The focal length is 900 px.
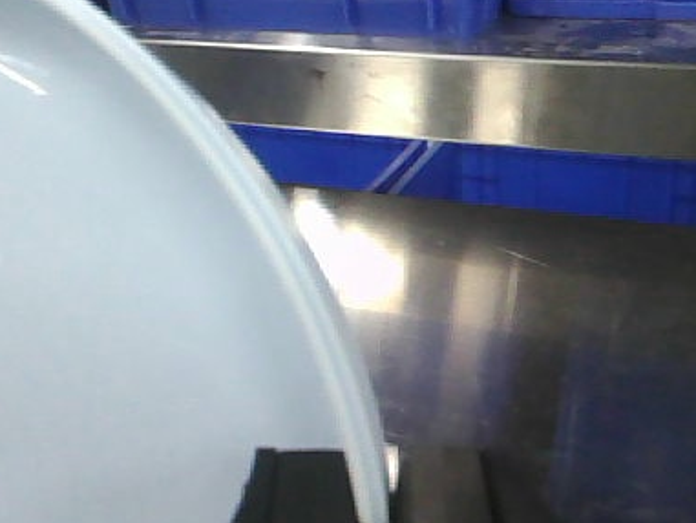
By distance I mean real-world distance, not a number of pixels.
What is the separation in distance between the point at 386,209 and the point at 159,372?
1.731 ft

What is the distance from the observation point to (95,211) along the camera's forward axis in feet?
0.474

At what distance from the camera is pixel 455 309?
520 mm

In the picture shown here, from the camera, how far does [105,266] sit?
0.475 feet

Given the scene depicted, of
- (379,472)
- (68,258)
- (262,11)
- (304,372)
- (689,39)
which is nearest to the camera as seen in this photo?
(379,472)

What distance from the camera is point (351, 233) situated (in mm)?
636

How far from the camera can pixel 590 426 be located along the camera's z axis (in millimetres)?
431

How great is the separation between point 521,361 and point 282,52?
283 millimetres

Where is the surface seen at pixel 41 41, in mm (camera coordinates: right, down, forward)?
(-45, -33, 136)

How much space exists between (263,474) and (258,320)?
0.098 feet

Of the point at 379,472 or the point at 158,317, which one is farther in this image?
the point at 158,317

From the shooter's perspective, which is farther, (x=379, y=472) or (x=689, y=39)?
(x=689, y=39)

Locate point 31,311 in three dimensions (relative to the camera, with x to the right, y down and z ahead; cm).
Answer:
(-5.3, 0.8, 15.3)

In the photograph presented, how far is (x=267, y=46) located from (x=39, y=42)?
0.512 meters

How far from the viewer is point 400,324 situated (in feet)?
1.691

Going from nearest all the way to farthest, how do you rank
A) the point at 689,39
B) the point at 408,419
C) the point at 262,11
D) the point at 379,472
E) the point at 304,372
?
1. the point at 379,472
2. the point at 304,372
3. the point at 408,419
4. the point at 689,39
5. the point at 262,11

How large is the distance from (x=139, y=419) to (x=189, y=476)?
0.012m

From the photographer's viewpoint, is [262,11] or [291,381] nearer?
[291,381]

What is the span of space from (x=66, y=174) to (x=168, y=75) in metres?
0.027

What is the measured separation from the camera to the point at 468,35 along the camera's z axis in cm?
63.9

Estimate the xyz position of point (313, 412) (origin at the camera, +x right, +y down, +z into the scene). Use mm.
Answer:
(-5, 21, 126)

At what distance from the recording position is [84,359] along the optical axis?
5.86 inches

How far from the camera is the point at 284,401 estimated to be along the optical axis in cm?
13.0
